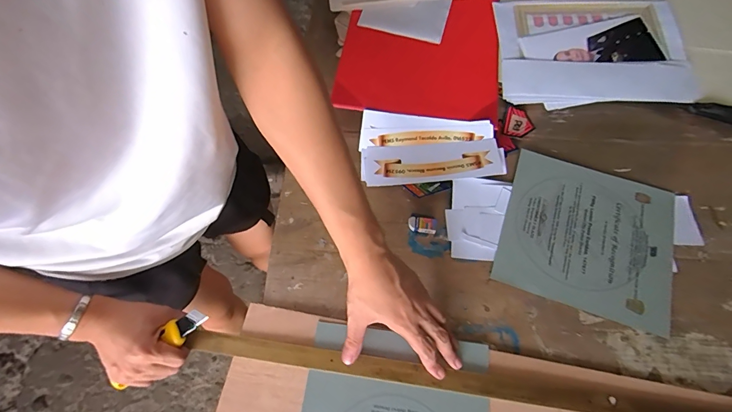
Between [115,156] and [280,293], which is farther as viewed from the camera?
[280,293]

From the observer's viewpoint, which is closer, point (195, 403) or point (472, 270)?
point (472, 270)

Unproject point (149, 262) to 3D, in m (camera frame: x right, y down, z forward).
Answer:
(-0.279, 0.072, 0.486)

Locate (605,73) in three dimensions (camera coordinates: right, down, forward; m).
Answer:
(0.401, -0.222, 0.630)

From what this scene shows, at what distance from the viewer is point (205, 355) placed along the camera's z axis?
1193 millimetres

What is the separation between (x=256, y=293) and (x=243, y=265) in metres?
0.113

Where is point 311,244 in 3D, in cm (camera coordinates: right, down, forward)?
(-7.7, 5.5, 53.6)

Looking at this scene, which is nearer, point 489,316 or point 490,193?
point 489,316

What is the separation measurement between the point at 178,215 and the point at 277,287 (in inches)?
6.45

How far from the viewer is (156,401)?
1138 mm

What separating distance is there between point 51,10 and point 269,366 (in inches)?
15.88

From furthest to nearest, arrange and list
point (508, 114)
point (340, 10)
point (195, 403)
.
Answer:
1. point (195, 403)
2. point (340, 10)
3. point (508, 114)

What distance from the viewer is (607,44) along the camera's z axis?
2.115 feet

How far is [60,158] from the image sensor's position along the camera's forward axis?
265mm

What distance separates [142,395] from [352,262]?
3.669ft

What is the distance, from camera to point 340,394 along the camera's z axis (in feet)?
1.465

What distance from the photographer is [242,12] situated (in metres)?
0.292

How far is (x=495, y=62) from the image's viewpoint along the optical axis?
64.3 cm

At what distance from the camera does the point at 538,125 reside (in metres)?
0.611

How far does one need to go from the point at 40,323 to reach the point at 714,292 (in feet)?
2.647

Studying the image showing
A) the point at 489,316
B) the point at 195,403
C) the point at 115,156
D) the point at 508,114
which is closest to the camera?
the point at 115,156

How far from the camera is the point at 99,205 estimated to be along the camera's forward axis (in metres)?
0.362

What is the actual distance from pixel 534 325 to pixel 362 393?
232 mm
